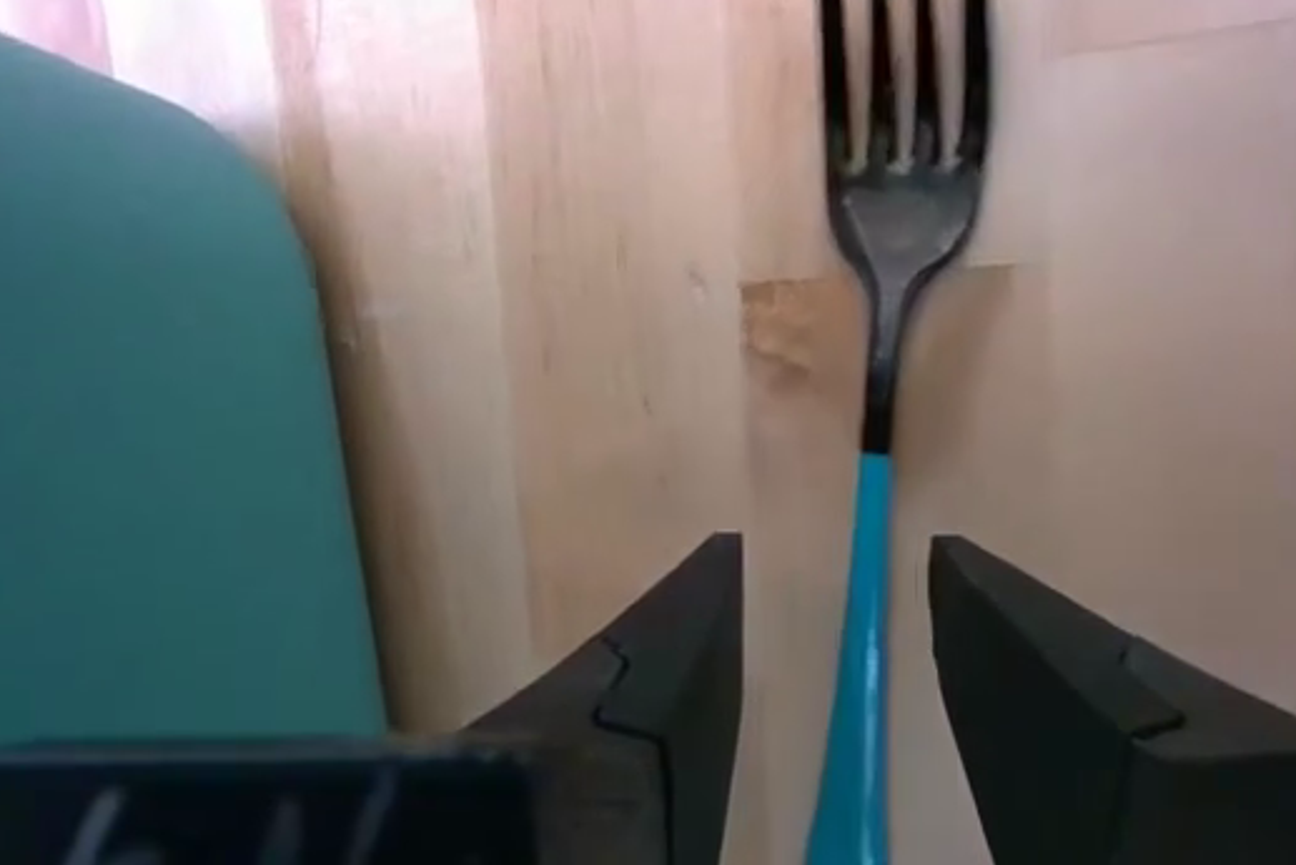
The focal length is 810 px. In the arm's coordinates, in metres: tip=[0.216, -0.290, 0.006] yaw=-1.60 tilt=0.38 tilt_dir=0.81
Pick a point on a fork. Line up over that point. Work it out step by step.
Fork: pixel (888, 419)
Where the gripper would land: (853, 550)
Gap right in the picture ≈ 0.004 m
Gap up in the picture ≈ 0.019 m
Picture right, in the arm's axes = (cos(yaw), sin(yaw)) = (cos(-1.60), sin(-1.60)) = (-0.029, -1.000)
Picture up, in the arm's axes = (-sin(yaw), cos(yaw)) = (1.000, -0.029)
Move = gap right × picture right + gap up × picture up = 0.004 × (-0.029, -1.000) + 0.019 × (1.000, -0.029) = (0.019, -0.005) m
Target = tip + move = (0.216, -0.290) + (0.019, -0.005) = (0.235, -0.295) m
Distance to move = √(0.019² + (-0.005)²) = 0.01965 m
Lined up before moving (within 0.02 m)? 0.01965 < 0.02, so yes
